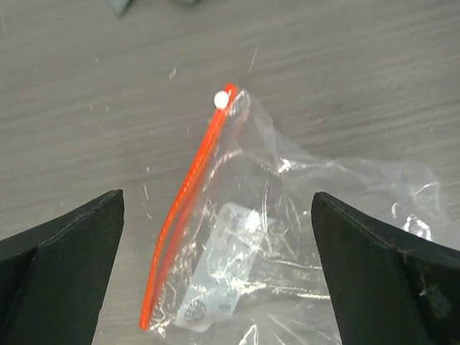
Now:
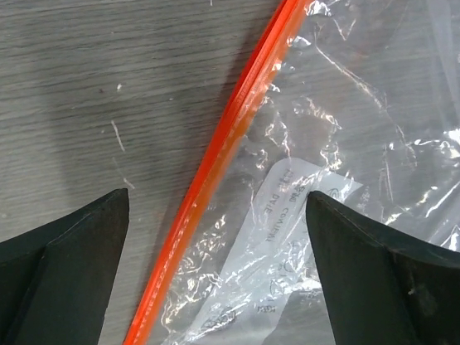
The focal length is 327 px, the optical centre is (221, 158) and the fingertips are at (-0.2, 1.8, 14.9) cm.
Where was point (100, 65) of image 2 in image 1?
[141, 159]
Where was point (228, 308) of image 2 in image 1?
[201, 303]
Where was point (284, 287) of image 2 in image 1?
[236, 290]
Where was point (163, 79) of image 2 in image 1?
[167, 164]
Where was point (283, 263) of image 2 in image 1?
[234, 273]
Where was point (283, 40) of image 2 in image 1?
[214, 139]
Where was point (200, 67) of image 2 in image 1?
[182, 158]
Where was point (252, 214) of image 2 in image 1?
[211, 237]
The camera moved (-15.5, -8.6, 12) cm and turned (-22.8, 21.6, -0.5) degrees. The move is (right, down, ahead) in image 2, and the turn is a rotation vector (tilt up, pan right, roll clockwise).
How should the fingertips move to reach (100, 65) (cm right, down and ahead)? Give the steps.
Match in image 1: (141, 159)
Lens distortion: small
Without the rotation = (141, 159) rotated by (22.8, -21.6, 0.5) degrees = (-28, 4)
Disparity in x = -28 − 100 = -128 px
Pixels from centre = -28 − 221 = -249 px
Depth = (focal length × move right − pixels from centre × move ahead) ÷ disparity = (327 × (-15.5) − (-249) × 12) ÷ (-128) = (-5068.5 − (-2988)) ÷ (-128) = -2080.5 ÷ (-128) = 16.3 cm
Right of the camera = (x − centre x) × depth ÷ focal length = (100 − 221) × 16.3 ÷ 327 = -6.0 cm
Down from the camera = (y − centre y) × depth ÷ focal length = (65 − 158) × 16.3 ÷ 327 = -4.6 cm
Offset = (right, down, depth) − fingertips = (-6.0, -4.6, 16.3) − (-0.2, 1.8, 14.9) = (-5.8, -6.4, 1.4) cm
Would the fingertips close on that exact spot? no
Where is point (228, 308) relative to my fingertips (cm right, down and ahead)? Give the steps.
Match in image 1: (201, 303)
Lens distortion: small
Without the rotation = (201, 303) rotated by (22.8, -21.6, 0.5) degrees = (74, 169)
Disparity in x = 74 − 228 = -154 px
Pixels from centre = 74 − 221 = -147 px
Depth = (focal length × move right − pixels from centre × move ahead) ÷ disparity = (327 × (-15.5) − (-147) × 12) ÷ (-154) = (-5068.5 − (-1764)) ÷ (-154) = -3304.5 ÷ (-154) = 21.5 cm
Right of the camera = (x − centre x) × depth ÷ focal length = (228 − 221) × 21.5 ÷ 327 = 0.5 cm
Down from the camera = (y − centre y) × depth ÷ focal length = (308 − 158) × 21.5 ÷ 327 = 9.9 cm
Offset = (right, down, depth) − fingertips = (0.5, 9.9, 21.5) − (-0.2, 1.8, 14.9) = (0.7, 8.1, 6.6) cm
Would the fingertips close on that exact spot? no
